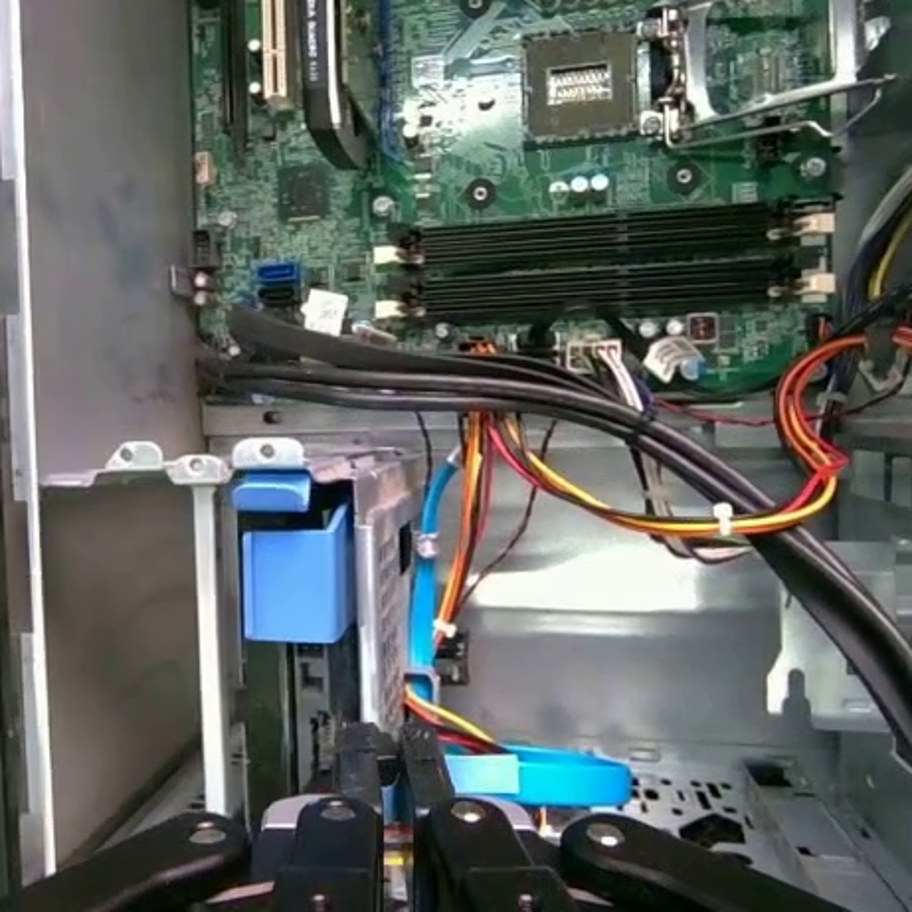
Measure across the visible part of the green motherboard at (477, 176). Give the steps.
True size ≈ 24.3 cm
Edge pixels: (196, 176), (835, 176)
Size in the image = 835 - 196 = 639 px
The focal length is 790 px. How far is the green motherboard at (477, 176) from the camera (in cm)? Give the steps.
Depth = focal length * true size / size in the image = 790 * 24.3 / 639 = 30.0 cm
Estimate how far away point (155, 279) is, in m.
0.302
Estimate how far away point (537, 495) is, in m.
0.323
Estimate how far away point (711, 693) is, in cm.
30.9
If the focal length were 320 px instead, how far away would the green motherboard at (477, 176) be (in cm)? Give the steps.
Depth = focal length * true size / size in the image = 320 * 24.3 / 639 = 12.2 cm
